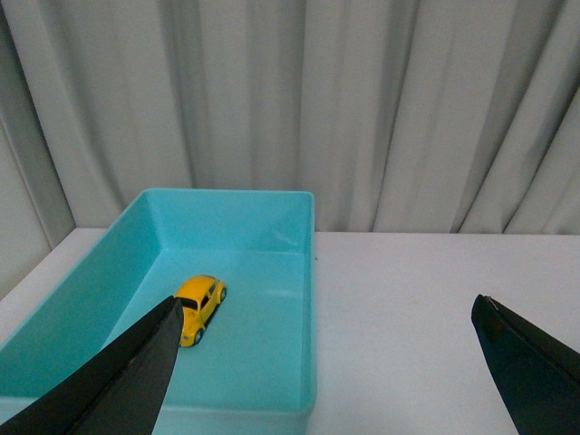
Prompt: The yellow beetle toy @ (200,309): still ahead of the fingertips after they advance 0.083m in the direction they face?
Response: Yes.

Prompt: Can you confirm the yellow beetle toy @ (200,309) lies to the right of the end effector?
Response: No.

